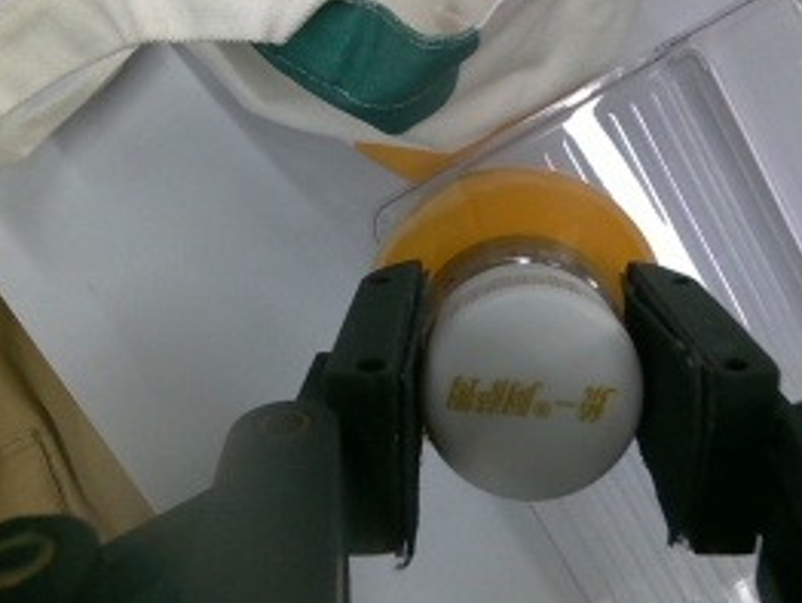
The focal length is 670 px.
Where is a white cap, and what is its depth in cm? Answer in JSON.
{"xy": [534, 396], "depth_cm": 8.6}
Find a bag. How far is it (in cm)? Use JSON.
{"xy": [393, 22], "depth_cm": 16.3}
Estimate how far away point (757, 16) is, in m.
0.282
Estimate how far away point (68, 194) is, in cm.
29.0
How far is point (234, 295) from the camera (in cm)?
29.6
